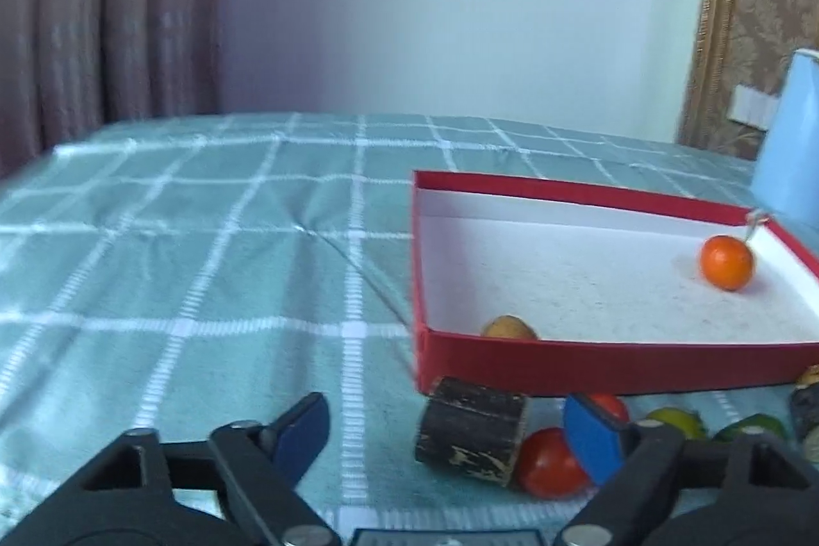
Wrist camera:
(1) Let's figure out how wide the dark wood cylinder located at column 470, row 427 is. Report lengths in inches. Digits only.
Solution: 1.3
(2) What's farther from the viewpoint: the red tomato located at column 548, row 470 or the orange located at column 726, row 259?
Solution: orange
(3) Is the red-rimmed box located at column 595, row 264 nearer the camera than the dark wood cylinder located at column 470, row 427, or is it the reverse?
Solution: dark wood cylinder
